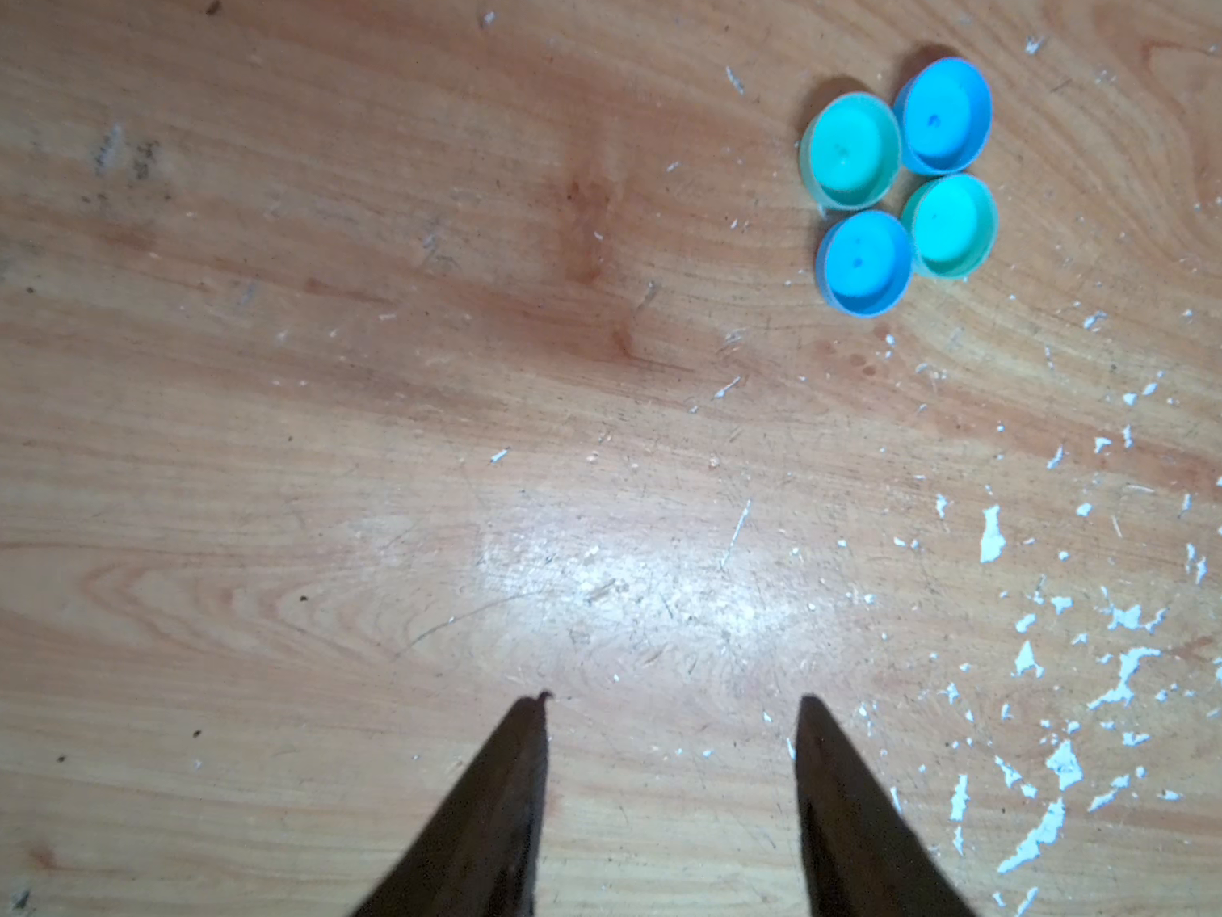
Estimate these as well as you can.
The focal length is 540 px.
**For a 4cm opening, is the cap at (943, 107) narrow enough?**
Yes.

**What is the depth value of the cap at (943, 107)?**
0.150m.

